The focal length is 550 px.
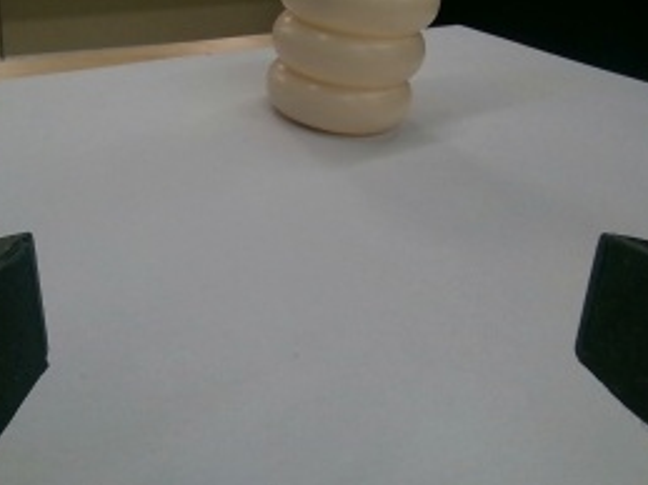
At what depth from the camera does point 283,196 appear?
29.5 centimetres

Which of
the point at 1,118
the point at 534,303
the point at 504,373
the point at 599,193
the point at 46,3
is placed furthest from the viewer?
the point at 46,3

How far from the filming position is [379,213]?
298 millimetres

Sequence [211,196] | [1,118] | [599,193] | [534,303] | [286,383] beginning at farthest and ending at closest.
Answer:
[599,193] > [1,118] > [211,196] > [534,303] > [286,383]

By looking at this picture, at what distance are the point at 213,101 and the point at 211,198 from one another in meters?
0.14

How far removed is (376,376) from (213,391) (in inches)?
2.33

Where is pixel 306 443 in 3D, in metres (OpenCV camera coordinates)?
(-0.006, 0.063, 0.171)

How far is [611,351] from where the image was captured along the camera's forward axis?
9.4cm

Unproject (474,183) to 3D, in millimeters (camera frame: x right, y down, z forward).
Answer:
(91, -36, 349)

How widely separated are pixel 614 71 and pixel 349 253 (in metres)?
0.62

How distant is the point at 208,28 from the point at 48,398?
167.8 centimetres

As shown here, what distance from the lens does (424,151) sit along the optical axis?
378 millimetres

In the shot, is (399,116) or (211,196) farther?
(399,116)

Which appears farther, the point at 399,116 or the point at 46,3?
the point at 46,3

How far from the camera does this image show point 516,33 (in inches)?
32.37

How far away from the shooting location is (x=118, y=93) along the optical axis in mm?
376

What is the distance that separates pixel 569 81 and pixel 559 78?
0.40 inches

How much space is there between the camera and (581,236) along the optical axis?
0.32m

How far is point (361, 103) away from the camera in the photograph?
35.6 centimetres

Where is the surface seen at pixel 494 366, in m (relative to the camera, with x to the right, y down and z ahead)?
(0.064, 0.047, 0.217)

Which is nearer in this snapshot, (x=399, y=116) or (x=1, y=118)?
(x=1, y=118)

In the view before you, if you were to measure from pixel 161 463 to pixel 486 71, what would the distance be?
51.1 cm

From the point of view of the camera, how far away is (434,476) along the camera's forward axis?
17.1 centimetres
